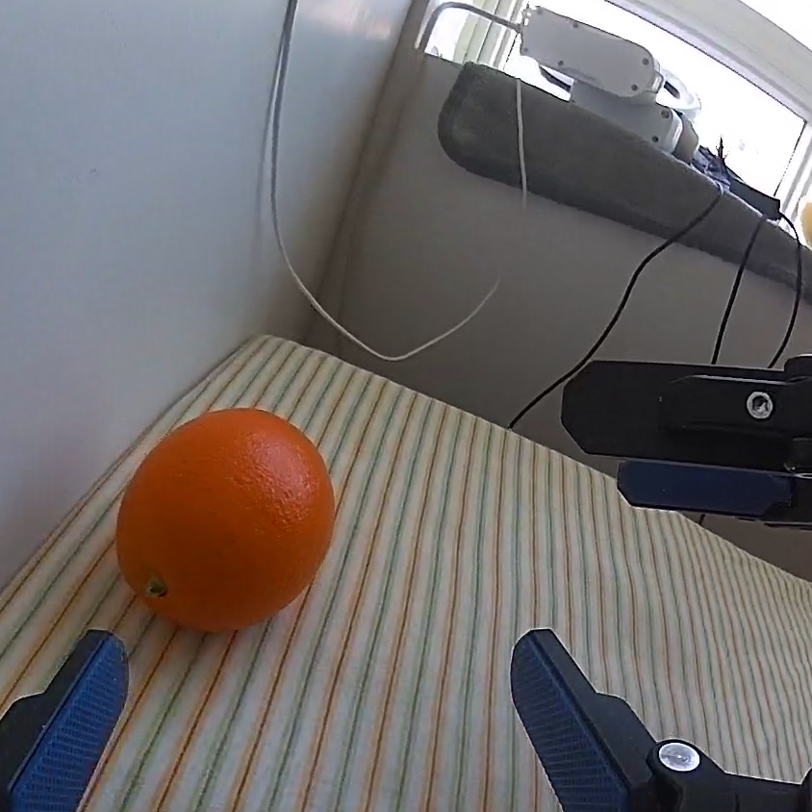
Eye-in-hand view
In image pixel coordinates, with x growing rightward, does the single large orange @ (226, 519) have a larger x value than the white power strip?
no
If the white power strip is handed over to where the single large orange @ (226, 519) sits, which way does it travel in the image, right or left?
left
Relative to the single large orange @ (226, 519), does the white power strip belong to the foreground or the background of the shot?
the background
